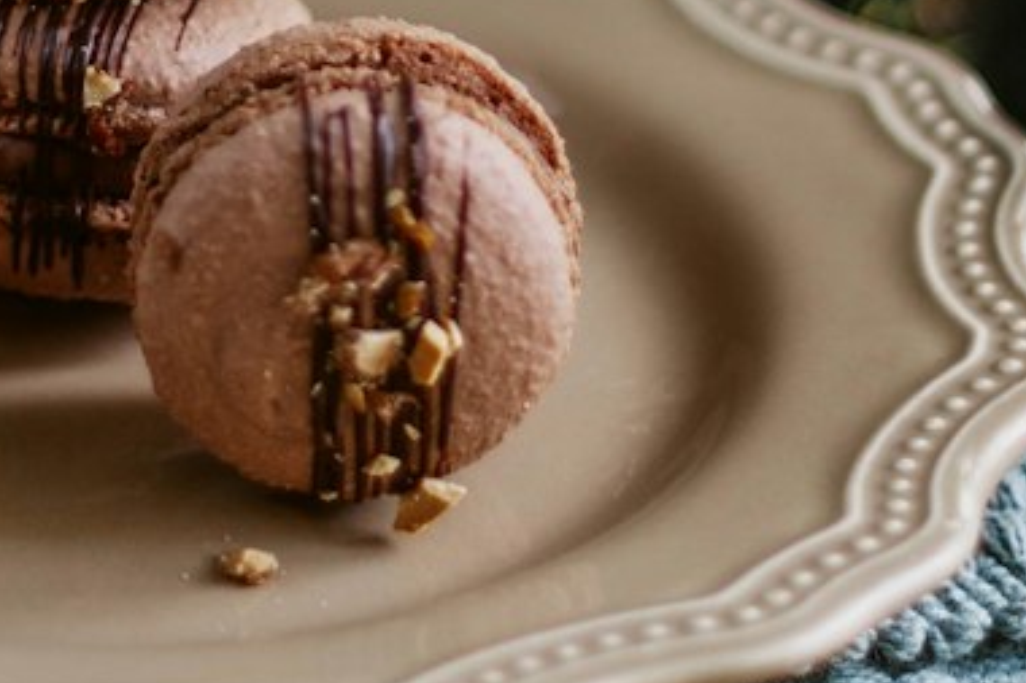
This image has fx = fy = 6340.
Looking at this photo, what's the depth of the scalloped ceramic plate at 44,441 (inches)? 25.4 in.
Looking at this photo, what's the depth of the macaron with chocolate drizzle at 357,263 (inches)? 24.3 in.
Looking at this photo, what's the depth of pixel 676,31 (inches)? 27.8 in.
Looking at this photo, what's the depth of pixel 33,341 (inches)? 26.1 in.
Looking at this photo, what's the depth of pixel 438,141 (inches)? 24.6 in.
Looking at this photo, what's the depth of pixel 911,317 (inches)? 25.6 in.
